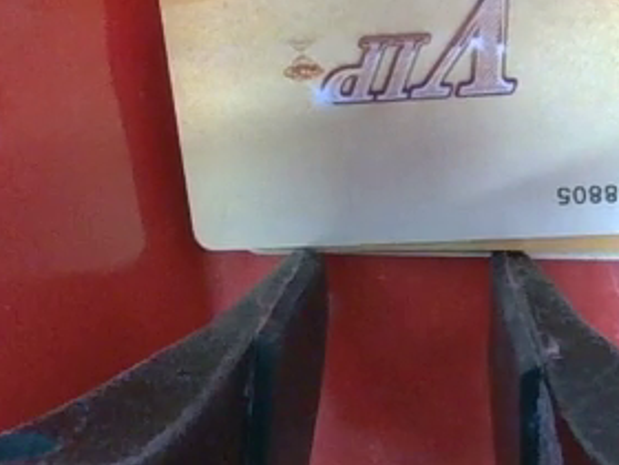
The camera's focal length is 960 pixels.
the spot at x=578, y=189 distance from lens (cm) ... 13.2
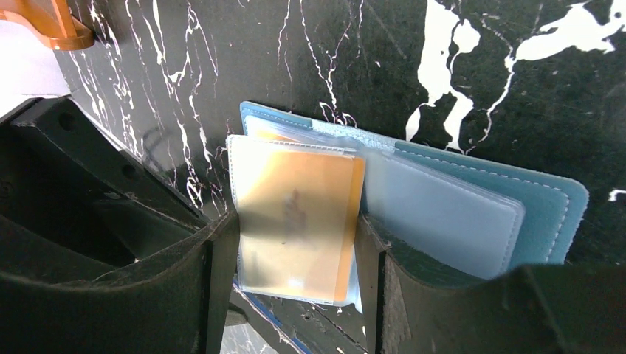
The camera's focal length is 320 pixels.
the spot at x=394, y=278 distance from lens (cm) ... 7.7
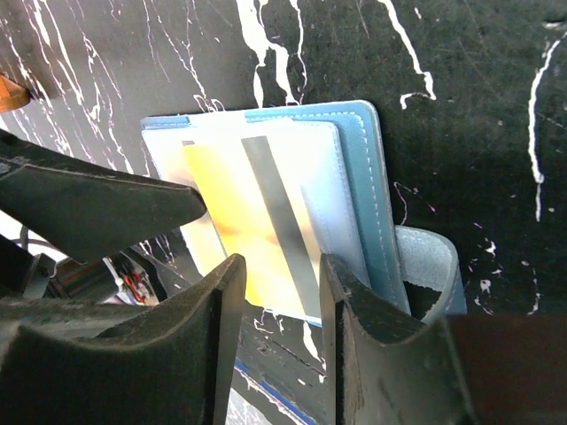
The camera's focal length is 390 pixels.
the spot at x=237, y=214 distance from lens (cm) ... 16.9
